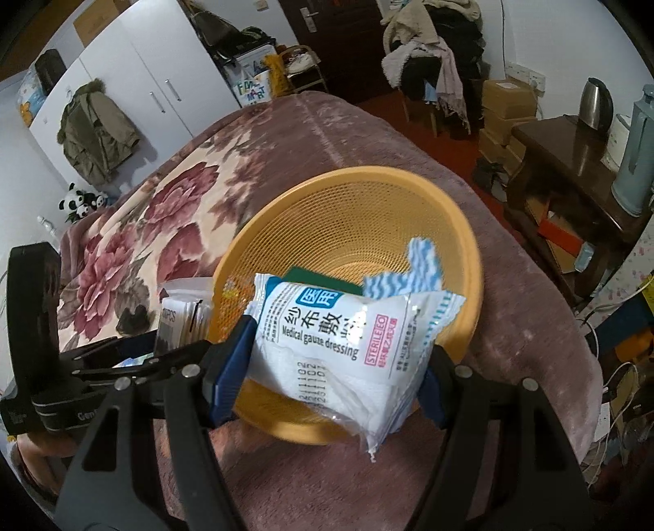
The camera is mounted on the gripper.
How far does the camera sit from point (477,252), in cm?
15.2 cm
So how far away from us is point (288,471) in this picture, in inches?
7.3 in
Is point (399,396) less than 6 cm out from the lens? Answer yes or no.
no
